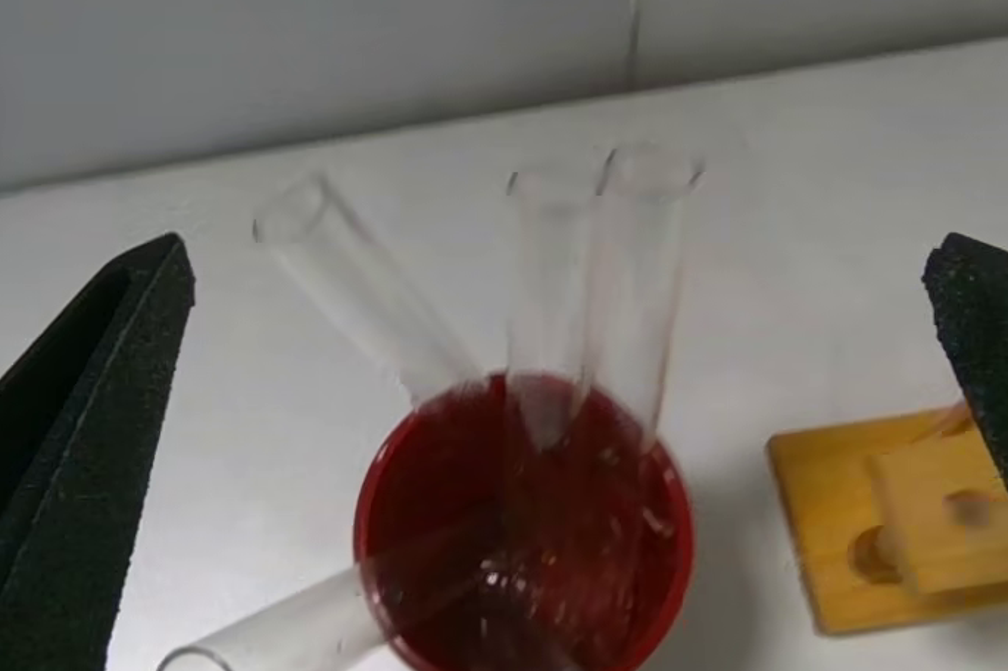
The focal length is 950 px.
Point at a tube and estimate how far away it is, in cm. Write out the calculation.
Position in the image: (308, 225)
Endpoints: (333, 323), (399, 269)
Apparent size = sqrt((399 - 333)**2 + (323 - 269)**2) = 85 px
Real size ~ 3.3 cm
Depth = focal length * real size / apparent size = 950 * 3.3 / 85 = 36.9 cm
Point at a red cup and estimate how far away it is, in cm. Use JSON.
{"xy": [431, 480], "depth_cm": 25.2}
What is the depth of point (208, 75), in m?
0.364
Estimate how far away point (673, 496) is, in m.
0.228
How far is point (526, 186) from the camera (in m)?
0.376
